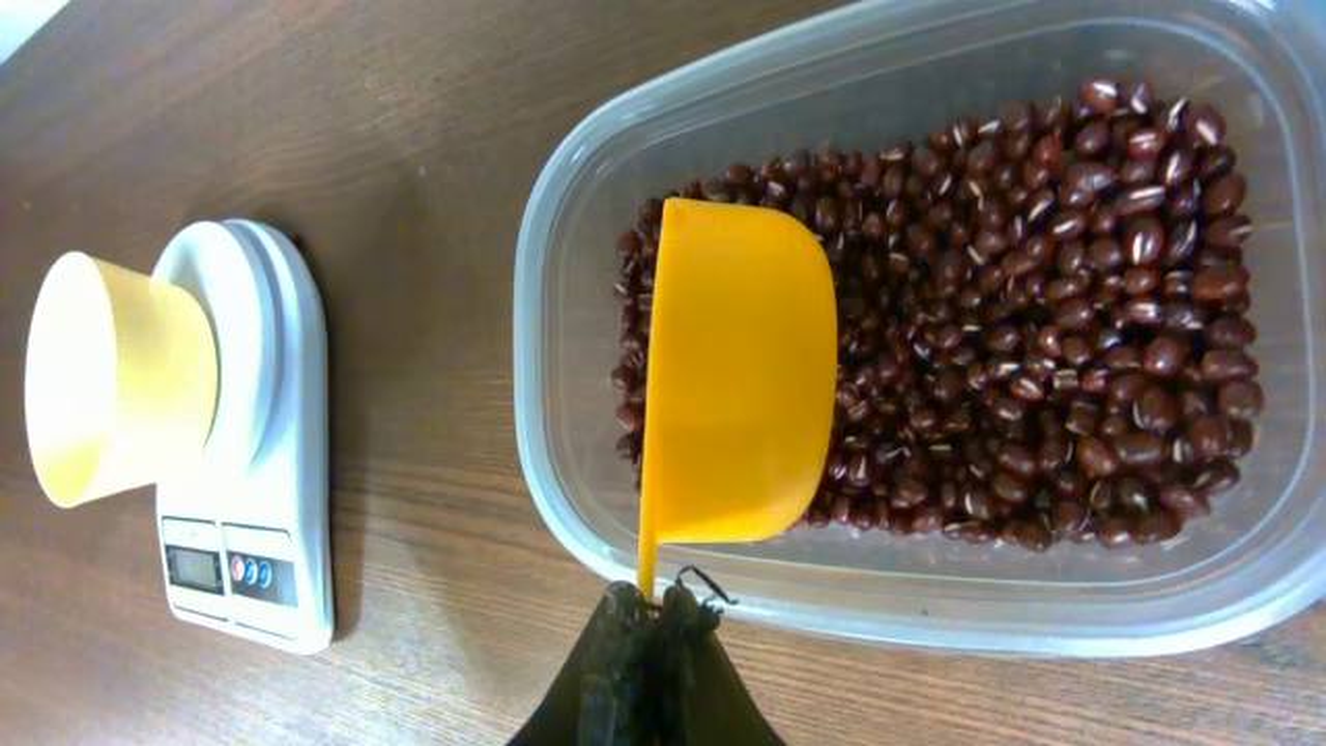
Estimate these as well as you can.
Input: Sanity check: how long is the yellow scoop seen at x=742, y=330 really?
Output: Roughly 5.6 centimeters.
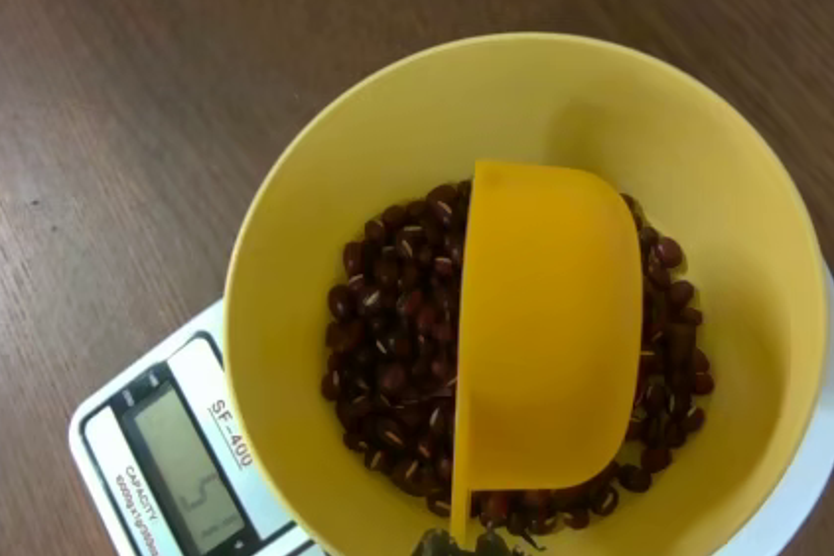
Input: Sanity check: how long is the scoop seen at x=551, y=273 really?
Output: Roughly 5.7 centimeters.
